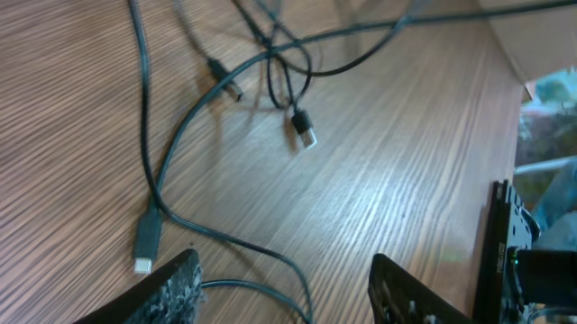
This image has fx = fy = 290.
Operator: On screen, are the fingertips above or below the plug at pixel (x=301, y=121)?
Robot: Below.
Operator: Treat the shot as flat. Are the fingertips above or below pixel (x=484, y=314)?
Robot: Above.
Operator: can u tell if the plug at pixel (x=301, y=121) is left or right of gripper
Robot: Right.
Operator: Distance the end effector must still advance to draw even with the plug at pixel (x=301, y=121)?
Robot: 15.9 cm.
